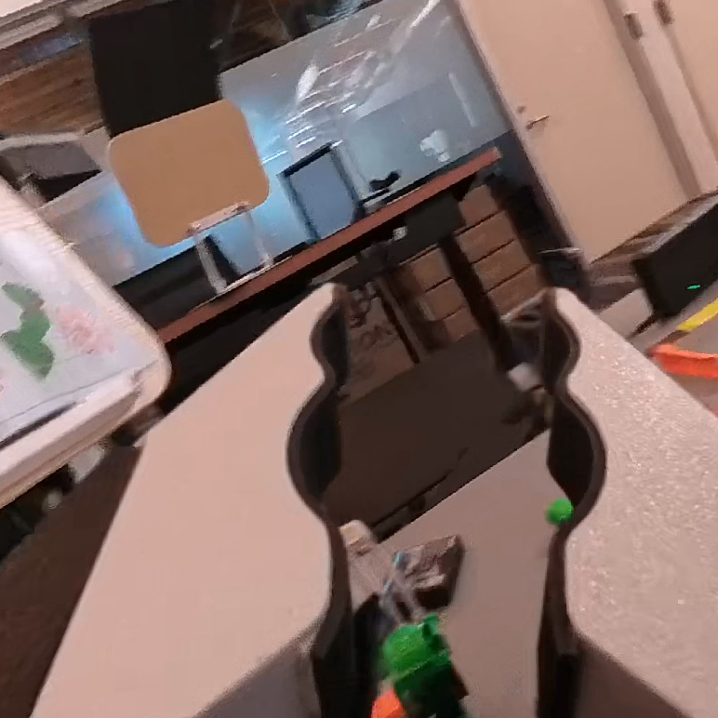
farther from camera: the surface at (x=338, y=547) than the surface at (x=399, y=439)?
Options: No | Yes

No

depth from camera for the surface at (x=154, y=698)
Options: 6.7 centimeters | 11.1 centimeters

6.7 centimeters

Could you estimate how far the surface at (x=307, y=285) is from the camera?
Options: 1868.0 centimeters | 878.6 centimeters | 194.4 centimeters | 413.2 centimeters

194.4 centimeters

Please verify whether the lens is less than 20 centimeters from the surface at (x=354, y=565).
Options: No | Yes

No

